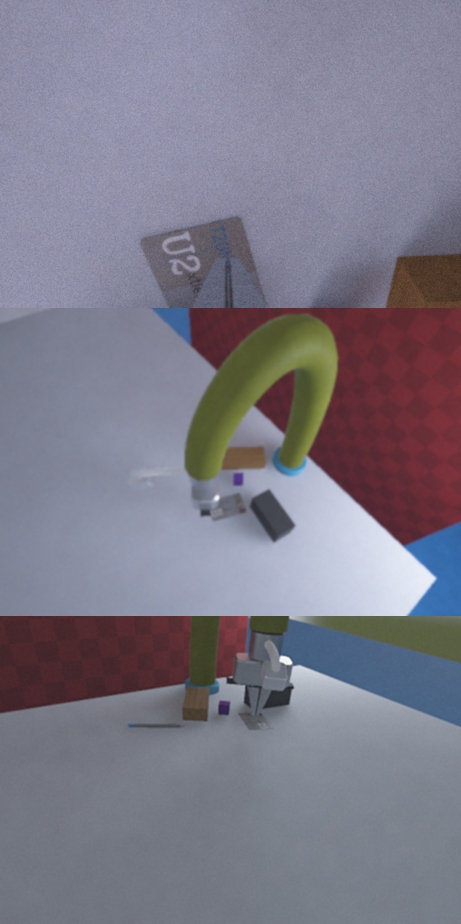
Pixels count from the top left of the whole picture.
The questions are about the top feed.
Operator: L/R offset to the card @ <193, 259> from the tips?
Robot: Left 1.7 cm
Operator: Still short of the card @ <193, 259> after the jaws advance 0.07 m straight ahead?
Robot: No
